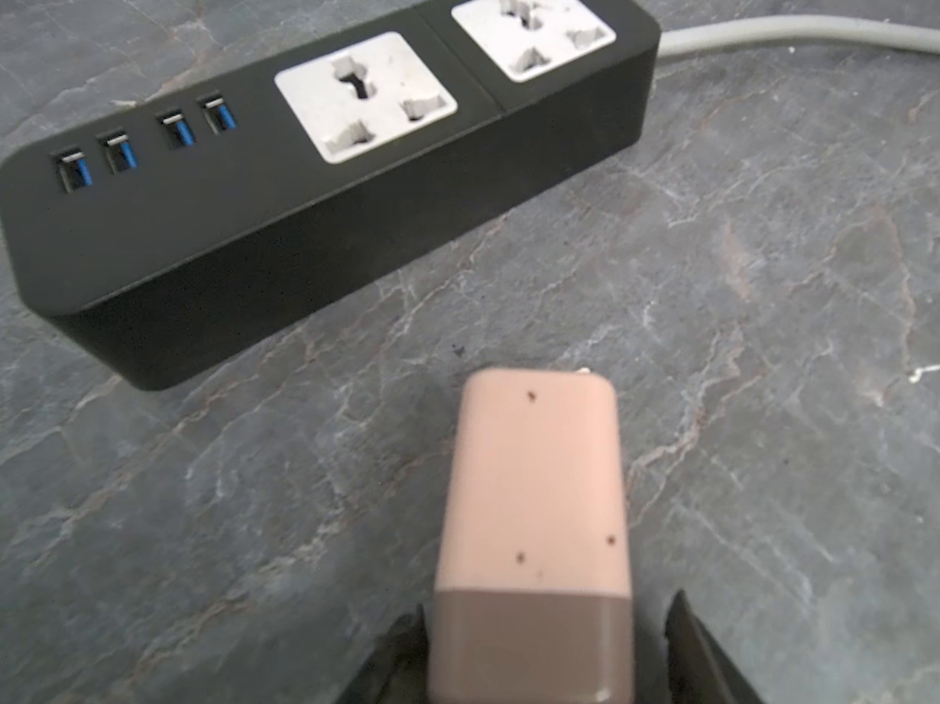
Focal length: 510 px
Physically, the black power strip at (218, 208) is about 0.151 metres in length.
Seen from the camera, the black power strip at (218, 208) lies at a depth of 0.107 metres.
